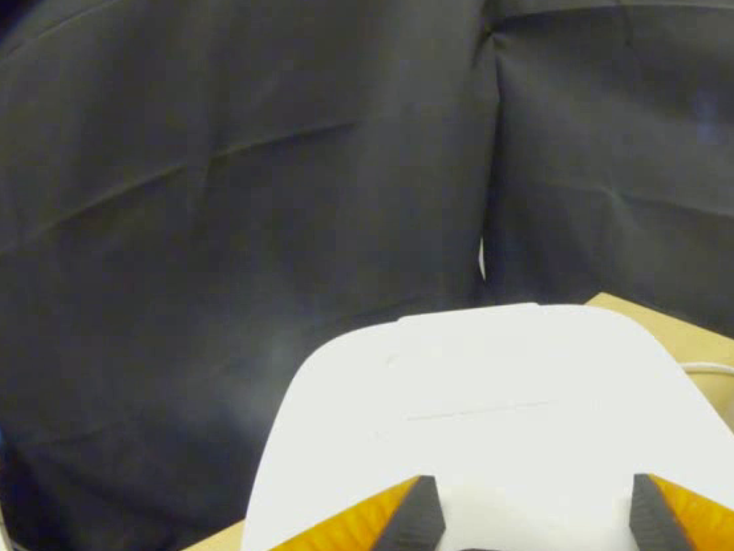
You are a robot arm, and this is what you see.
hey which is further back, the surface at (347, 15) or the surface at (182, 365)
surface at (182, 365)

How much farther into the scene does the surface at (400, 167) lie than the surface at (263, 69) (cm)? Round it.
13

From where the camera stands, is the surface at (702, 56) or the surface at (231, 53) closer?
surface at (702, 56)

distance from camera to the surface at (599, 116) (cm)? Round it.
59

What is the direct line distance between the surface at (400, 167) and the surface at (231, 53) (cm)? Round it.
40

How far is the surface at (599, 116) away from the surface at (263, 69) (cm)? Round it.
57

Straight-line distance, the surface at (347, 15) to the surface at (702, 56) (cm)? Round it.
59

